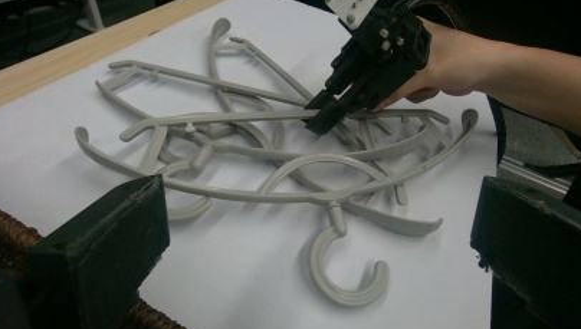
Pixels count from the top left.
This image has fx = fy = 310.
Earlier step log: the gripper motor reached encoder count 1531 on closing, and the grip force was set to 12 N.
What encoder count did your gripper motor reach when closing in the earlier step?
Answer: 1531 counts
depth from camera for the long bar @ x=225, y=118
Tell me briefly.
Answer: Close to 32.9 centimeters.
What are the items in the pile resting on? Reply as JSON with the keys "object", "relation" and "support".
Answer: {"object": "hangers", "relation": "on", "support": "white surface"}
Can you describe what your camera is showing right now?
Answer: A tangled pile of grey plastic hangers lies on a white surface, with a black gripper device by a person's arm reaching in from the upper right and dark gripper jaws at the lower edges.
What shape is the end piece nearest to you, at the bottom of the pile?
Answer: It is a curved, open hook, like a letter C or J.
